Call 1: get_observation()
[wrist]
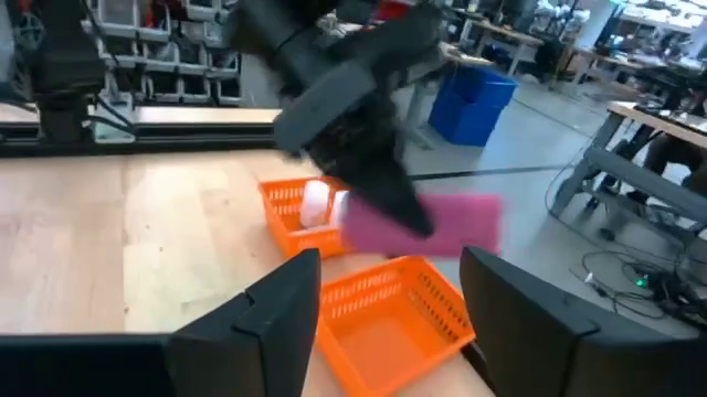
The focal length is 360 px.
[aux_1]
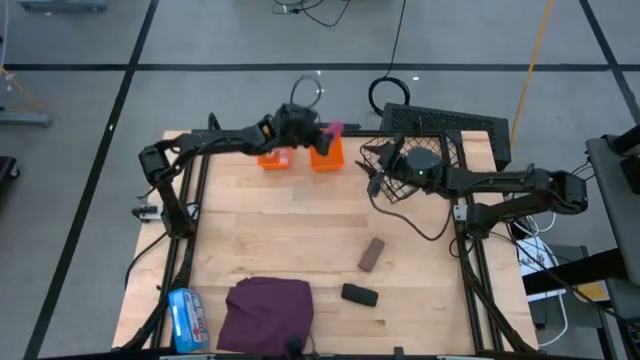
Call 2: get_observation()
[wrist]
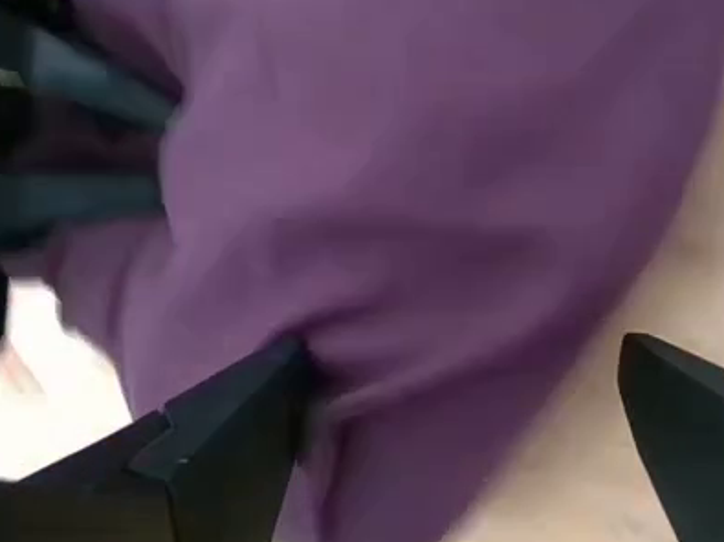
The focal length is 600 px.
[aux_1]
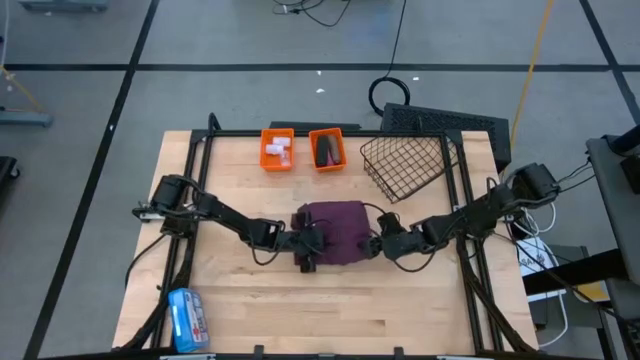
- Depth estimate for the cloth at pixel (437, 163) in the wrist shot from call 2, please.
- Around 0.4 ft.
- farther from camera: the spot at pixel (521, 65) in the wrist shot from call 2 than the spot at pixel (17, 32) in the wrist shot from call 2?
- Nope.
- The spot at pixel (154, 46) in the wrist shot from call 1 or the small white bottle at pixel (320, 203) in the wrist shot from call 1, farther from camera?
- The spot at pixel (154, 46) in the wrist shot from call 1.
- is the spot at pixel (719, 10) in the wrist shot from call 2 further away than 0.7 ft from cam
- Nope.
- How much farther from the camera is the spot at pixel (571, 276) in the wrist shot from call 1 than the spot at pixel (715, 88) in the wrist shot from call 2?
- 6.2 ft.
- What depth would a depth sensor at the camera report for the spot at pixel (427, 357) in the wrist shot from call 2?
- Around 0.4 ft.
